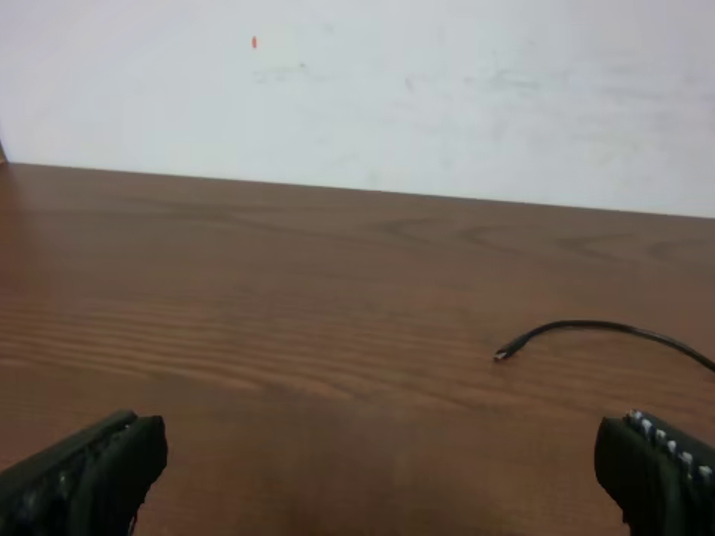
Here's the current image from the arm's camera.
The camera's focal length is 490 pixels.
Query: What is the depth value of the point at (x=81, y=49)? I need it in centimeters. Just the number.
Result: 57.5
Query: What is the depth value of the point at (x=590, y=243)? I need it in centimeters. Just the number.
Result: 51.3
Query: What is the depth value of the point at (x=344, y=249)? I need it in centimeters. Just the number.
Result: 49.0
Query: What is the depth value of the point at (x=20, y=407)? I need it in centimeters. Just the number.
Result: 30.9
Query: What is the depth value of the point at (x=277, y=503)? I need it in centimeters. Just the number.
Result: 25.6
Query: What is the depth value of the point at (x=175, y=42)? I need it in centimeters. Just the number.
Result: 55.7
